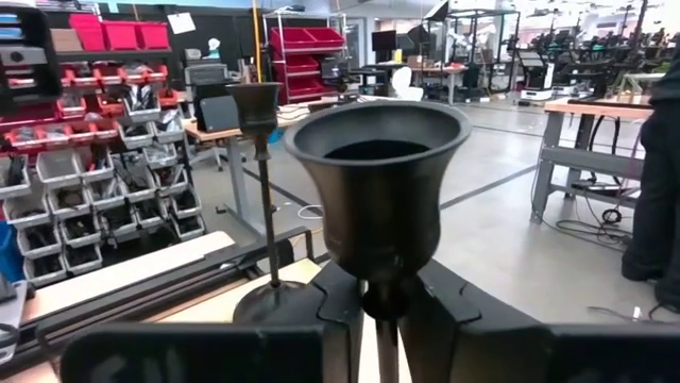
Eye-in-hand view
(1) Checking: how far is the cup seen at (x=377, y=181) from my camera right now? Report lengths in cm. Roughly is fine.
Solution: 6 cm
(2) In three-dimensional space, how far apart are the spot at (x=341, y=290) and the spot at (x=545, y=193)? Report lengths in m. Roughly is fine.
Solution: 2.63 m
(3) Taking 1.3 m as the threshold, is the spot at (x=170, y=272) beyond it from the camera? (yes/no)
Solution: no
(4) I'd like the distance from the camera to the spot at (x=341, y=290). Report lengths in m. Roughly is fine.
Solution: 0.07 m
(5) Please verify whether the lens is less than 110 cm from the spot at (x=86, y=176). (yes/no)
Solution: no
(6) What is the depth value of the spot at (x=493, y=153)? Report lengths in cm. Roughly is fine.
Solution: 386 cm
